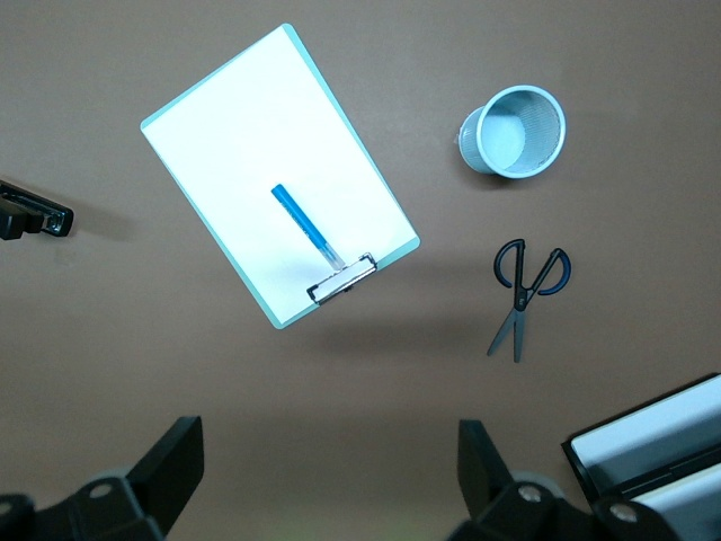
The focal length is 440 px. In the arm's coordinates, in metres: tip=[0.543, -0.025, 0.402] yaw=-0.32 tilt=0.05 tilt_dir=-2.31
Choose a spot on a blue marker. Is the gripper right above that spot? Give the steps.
Blue marker: at (282, 194)
Going straight down, the gripper lands at: (357, 269)
Error right in the picture ≈ -0.090 m
Error up in the picture ≈ 0.094 m
Picture right, in the arm's axes = (cos(yaw), sin(yaw)) = (cos(-0.32), sin(-0.32)) = (0.949, -0.315)
Picture up, in the arm's axes = (-sin(yaw), cos(yaw)) = (0.315, 0.949)
Move = error right × picture right + error up × picture up = -0.090 × (0.949, -0.315) + 0.094 × (0.315, 0.949) = (-0.056, 0.118) m
New position = tip + move = (0.543, -0.025) + (-0.056, 0.118) = (0.487, 0.093) m
Distance to move = √((-0.056)² + 0.118²) = 0.131 m
Lined up (within 0.02 m)? 0.131 ≥ 0.02, so no
